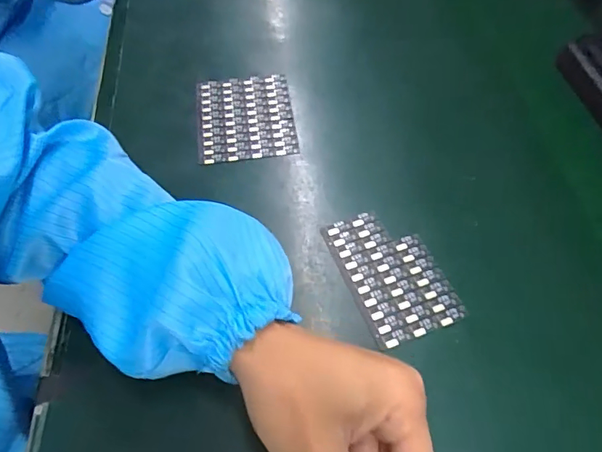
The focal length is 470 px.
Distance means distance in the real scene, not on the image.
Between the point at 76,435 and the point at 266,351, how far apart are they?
5.92 inches

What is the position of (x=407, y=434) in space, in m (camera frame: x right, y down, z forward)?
(0.047, 0.091, 0.206)

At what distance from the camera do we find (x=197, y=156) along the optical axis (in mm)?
386

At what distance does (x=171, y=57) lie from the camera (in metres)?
0.455

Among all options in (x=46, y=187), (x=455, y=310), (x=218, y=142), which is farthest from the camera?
(x=218, y=142)

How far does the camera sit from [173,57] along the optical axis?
17.86 inches

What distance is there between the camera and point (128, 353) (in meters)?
0.227

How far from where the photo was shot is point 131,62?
1.504 ft

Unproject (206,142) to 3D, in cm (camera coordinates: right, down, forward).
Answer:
(-8.0, -7.1, 39.4)

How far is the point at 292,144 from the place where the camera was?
392 mm

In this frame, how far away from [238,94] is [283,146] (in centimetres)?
7.5

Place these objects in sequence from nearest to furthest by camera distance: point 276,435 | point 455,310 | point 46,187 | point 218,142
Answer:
point 276,435, point 46,187, point 455,310, point 218,142

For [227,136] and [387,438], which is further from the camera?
[227,136]

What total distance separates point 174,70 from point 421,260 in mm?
290

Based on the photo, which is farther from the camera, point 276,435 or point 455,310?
point 455,310

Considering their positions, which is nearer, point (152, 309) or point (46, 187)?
point (152, 309)

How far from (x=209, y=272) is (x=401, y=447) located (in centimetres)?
12.0

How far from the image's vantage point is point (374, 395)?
205mm

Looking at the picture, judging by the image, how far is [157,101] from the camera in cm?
43.4

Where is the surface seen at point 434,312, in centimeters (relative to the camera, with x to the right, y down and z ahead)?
(8.8, 5.7, 31.1)

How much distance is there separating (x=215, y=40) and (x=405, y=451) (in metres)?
0.417

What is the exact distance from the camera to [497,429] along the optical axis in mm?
301

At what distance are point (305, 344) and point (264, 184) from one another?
17.6 centimetres
